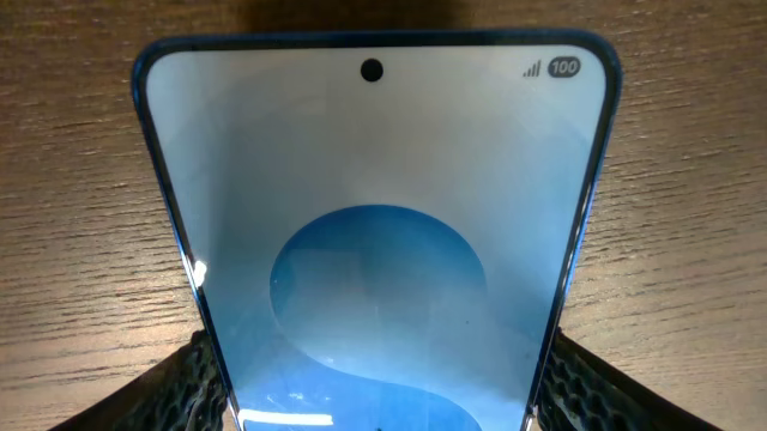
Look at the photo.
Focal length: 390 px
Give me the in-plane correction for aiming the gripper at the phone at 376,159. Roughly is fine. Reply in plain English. To line the gripper up with the phone at 376,159, it should move 0 cm left and 5 cm up.
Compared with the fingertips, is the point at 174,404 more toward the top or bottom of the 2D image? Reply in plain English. The point at 174,404 is closer to the bottom edge than the fingertips.
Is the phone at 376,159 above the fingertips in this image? Yes.
